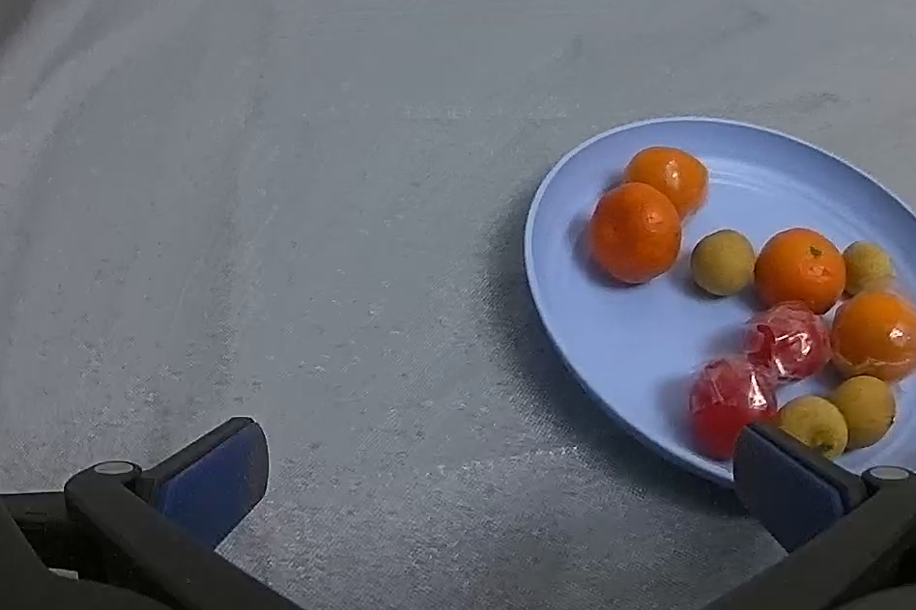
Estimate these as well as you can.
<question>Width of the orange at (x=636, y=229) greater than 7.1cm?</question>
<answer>no</answer>
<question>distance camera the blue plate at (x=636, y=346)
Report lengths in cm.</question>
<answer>26.6cm</answer>
